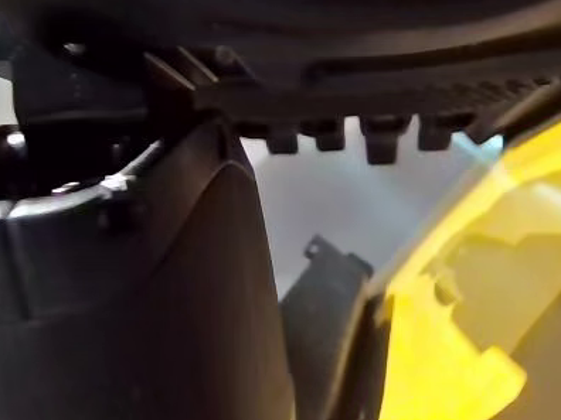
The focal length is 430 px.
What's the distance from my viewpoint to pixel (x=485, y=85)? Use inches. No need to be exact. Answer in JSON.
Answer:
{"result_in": 3}
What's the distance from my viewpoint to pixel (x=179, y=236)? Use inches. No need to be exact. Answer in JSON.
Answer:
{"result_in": 2}
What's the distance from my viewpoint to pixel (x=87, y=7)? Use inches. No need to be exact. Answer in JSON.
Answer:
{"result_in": 2}
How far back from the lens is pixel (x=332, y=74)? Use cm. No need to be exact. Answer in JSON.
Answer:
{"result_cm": 7}
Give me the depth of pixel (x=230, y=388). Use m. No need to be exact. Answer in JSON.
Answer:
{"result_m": 0.06}
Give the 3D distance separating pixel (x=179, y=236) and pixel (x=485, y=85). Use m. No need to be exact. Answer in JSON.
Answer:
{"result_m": 0.06}
